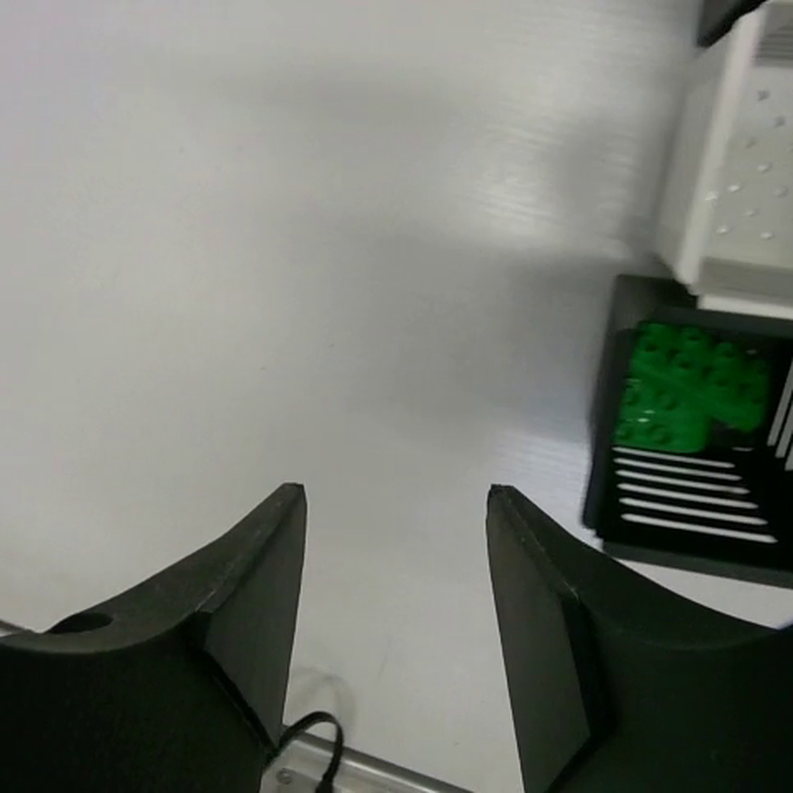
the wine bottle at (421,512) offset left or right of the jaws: No wine bottle in this image
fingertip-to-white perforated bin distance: 0.222 m
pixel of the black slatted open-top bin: (726,512)
